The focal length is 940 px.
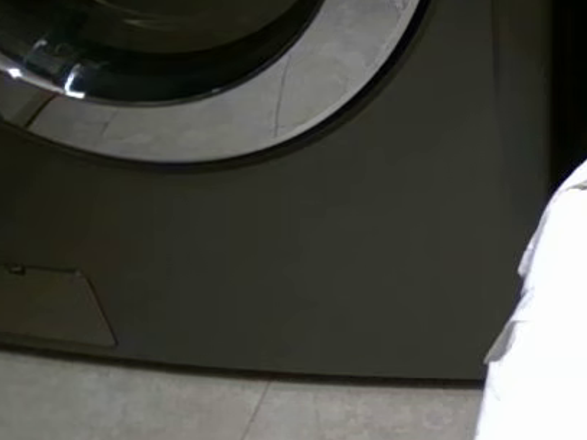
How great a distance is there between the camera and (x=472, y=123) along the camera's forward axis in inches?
30.81

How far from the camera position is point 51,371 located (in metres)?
1.139

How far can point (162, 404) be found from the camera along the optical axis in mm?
1069

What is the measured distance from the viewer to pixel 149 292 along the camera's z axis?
1010 millimetres

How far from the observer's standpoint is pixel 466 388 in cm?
100.0

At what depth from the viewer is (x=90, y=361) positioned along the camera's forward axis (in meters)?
1.140

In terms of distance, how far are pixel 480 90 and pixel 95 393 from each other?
574 millimetres

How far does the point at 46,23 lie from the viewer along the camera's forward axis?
84.9 centimetres

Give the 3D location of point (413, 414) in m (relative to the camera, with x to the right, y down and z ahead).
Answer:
(0.124, 0.205, 0.986)

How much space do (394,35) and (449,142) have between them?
108 mm

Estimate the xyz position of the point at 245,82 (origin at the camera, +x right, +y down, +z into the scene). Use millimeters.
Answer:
(-35, -111, 807)

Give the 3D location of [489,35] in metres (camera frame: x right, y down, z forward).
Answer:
(0.152, -0.146, 0.732)

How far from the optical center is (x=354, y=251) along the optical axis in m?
0.901

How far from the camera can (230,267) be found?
957 mm

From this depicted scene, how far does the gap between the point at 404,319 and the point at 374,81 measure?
0.889ft
